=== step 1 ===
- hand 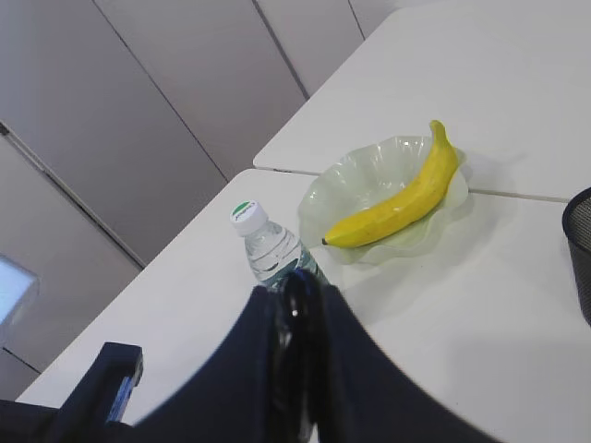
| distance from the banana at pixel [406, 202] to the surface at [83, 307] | 41.1 in |
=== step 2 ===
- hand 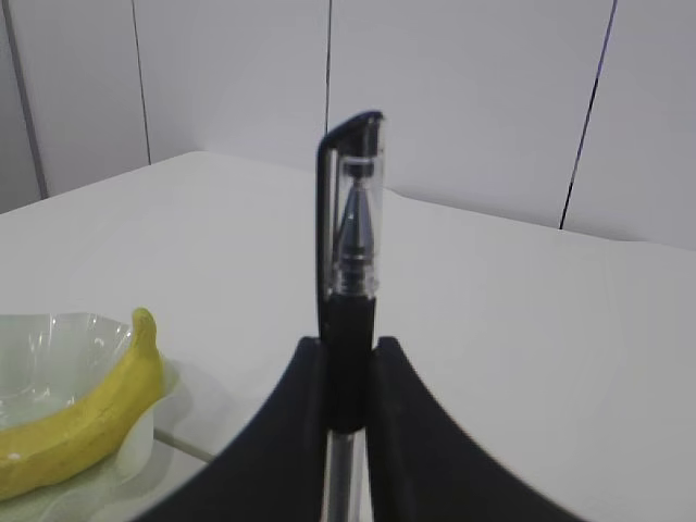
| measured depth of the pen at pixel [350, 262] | 4.3 in |
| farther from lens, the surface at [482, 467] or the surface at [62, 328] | the surface at [62, 328] |
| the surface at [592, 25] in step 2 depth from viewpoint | 27.1 in |
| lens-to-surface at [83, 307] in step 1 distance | 49.2 in |
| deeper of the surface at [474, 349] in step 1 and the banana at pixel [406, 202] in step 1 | the banana at pixel [406, 202] in step 1 |
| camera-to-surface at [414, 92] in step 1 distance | 31.7 in |
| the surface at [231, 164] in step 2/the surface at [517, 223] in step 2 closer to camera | the surface at [517, 223] in step 2 |
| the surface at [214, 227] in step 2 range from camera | 28.4 in |
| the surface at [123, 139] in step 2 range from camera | 45.4 in |
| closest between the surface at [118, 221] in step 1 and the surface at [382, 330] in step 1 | the surface at [382, 330] in step 1 |
